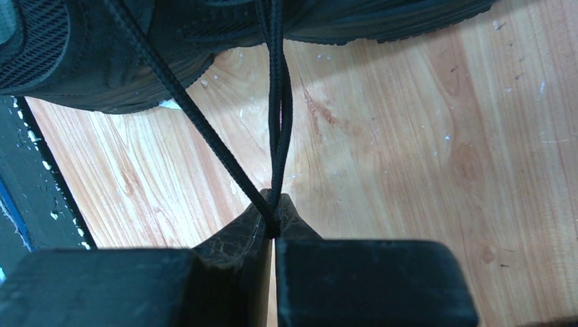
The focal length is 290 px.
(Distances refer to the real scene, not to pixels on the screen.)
Give an estimate of the distance between point (202,220) and point (435,239). Roughly is fine. Tell me briefly.
Answer: 139 millimetres
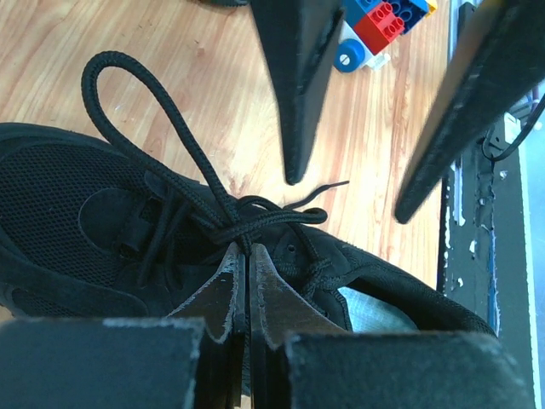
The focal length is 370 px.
Give an estimate of the distance between point (64,313) and point (100,26). Roughly is fine. Tell me briefly.
Answer: 195 millimetres
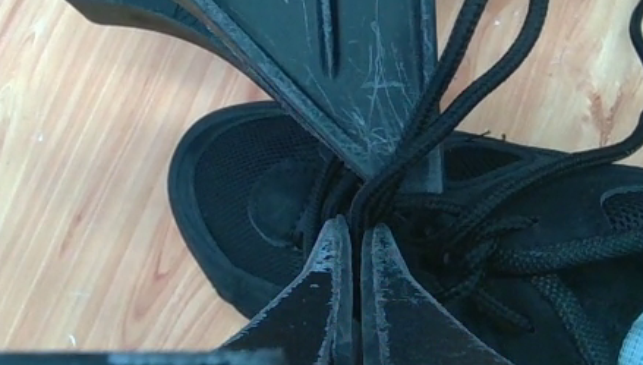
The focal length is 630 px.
Give an estimate of the distance between point (557,125) and point (50,6). Roughly is fine. Tell me briefly.
Answer: 333 millimetres
